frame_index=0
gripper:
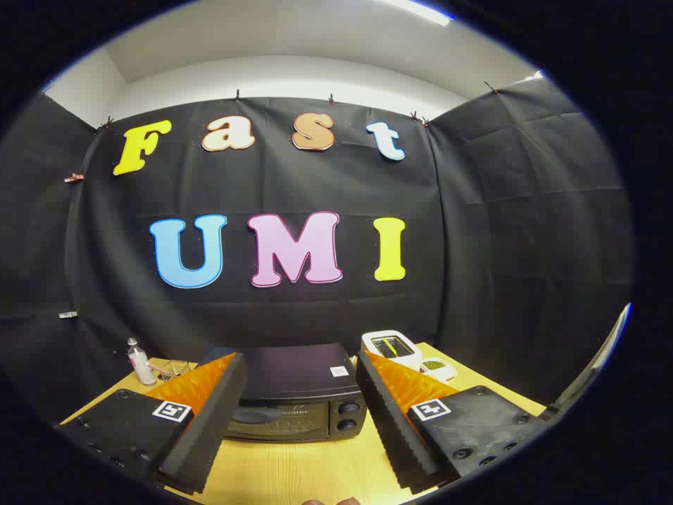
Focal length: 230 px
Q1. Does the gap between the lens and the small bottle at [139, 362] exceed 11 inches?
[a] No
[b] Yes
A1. [b] Yes

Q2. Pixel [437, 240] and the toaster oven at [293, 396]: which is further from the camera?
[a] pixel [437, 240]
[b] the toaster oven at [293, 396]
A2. [a] pixel [437, 240]

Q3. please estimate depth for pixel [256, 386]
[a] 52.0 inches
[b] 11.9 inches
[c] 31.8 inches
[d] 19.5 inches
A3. [b] 11.9 inches

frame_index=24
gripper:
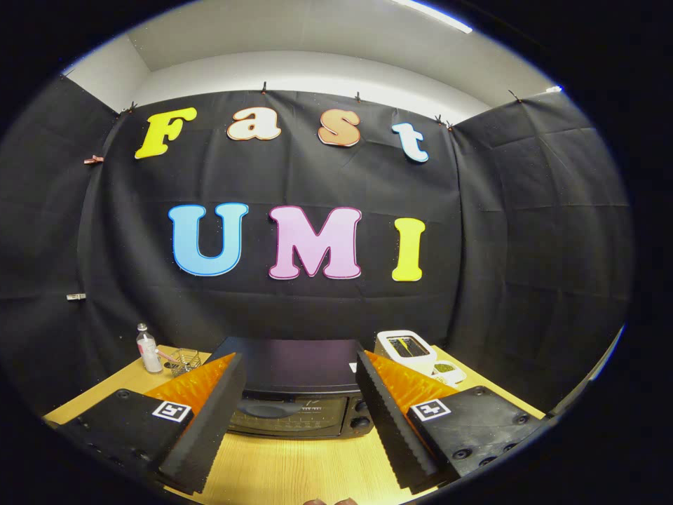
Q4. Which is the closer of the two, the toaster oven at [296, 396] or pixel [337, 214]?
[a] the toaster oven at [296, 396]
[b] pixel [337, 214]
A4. [a] the toaster oven at [296, 396]

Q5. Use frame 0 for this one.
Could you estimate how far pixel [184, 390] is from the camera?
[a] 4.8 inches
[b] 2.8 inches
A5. [b] 2.8 inches

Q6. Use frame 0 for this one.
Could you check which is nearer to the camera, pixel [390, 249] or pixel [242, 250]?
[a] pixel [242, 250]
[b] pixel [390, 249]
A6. [a] pixel [242, 250]

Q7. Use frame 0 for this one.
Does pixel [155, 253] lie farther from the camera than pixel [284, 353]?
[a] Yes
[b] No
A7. [a] Yes

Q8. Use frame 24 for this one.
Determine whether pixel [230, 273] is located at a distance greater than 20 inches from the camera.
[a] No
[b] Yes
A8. [b] Yes

